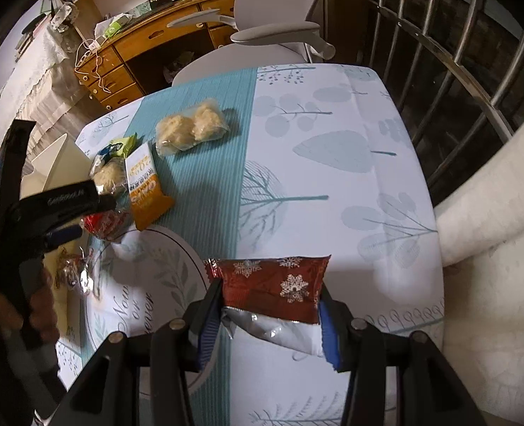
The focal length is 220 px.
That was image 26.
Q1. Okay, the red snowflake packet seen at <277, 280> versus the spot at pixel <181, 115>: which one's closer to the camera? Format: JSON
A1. {"result": "red snowflake packet seen at <277, 280>"}

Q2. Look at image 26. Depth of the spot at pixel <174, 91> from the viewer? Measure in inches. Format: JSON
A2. {"result_in": 12.8}

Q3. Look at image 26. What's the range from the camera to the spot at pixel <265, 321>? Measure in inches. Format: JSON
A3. {"result_in": 3.9}

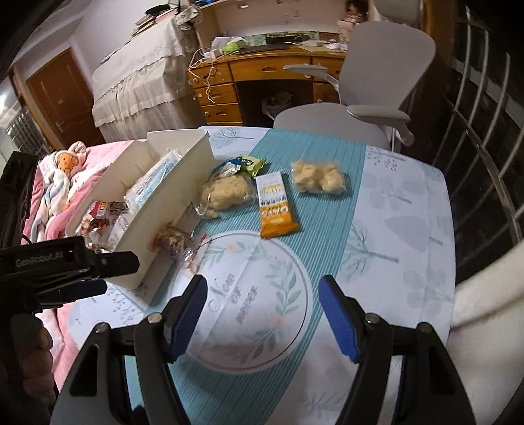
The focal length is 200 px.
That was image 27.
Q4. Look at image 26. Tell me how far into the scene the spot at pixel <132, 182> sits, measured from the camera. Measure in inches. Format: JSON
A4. {"result_in": 9.1}

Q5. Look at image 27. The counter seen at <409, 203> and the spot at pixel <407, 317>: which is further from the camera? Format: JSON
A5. {"result": "counter seen at <409, 203>"}

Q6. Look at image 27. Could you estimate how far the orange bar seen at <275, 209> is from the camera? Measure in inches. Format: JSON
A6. {"result_in": 11.6}

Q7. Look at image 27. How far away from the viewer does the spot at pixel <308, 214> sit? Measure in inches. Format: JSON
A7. {"result_in": 11.9}

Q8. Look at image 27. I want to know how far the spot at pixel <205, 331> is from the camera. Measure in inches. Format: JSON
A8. {"result_in": 9.1}

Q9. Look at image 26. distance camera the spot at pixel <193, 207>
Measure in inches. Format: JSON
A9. {"result_in": 8.7}

